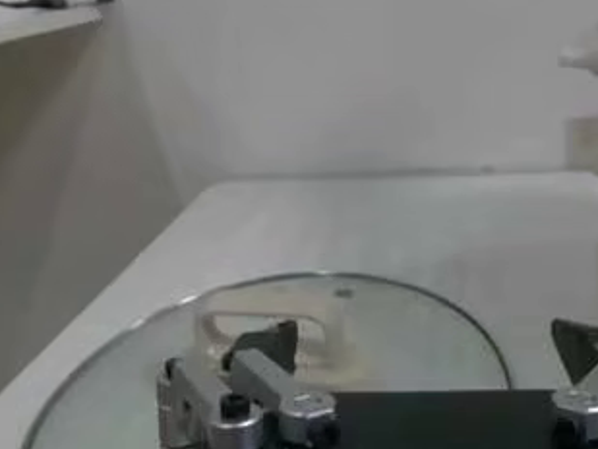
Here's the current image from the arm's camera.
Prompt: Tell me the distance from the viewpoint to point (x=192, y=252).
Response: It's about 24.3 in away.

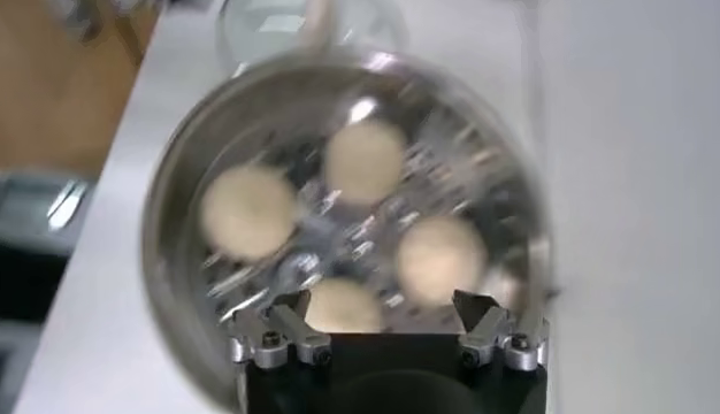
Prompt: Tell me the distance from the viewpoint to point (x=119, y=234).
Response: It's about 17.7 in away.

